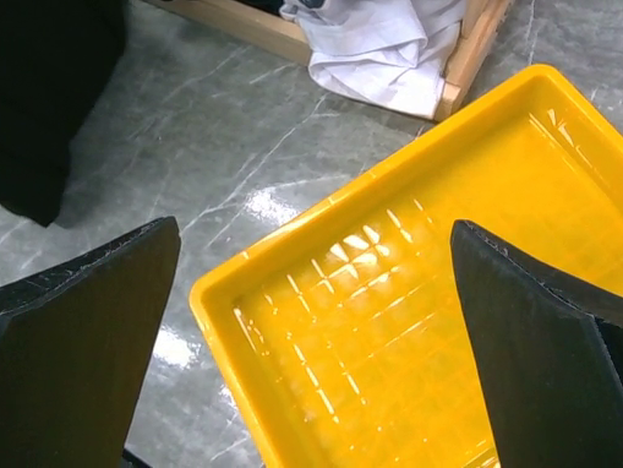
Please report the distance between the fingertips and the yellow tray at (332, 324). Use a full sentence. -> The yellow tray at (332, 324) sits 0.304 metres from the gripper's fingertips.
Is the black fabric at (27, 14) positioned to the left or right of the gripper in this frame? Use a full sentence. -> The lateral correction needed for the black fabric at (27, 14) is to the left.
Give the along-axis distance from the fingertip plane to the black fabric at (27, 14). Use a full sentence. -> The gripper's remaining advance to be level with the black fabric at (27, 14) is 0.304 metres.
